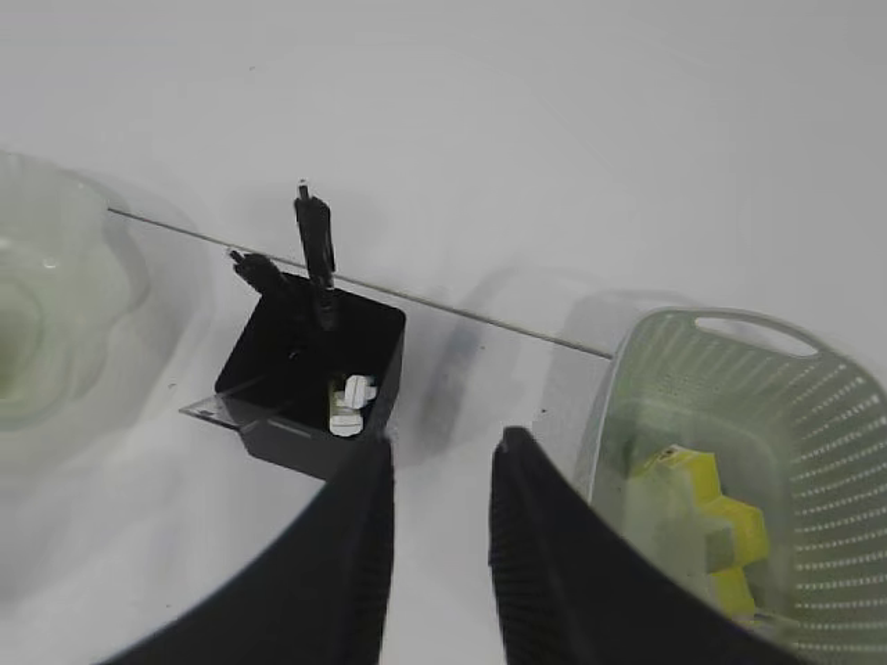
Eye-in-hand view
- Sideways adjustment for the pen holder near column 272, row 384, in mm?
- Left: 84 millimetres
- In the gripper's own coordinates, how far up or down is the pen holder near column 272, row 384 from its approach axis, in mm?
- Down: 111 millimetres
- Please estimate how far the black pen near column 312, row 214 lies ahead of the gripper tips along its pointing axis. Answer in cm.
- 20.3 centimetres
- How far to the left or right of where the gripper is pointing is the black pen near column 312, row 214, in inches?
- Left: 2.1 inches
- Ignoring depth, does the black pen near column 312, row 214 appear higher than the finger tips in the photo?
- Yes
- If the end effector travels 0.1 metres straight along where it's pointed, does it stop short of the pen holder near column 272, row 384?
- Yes
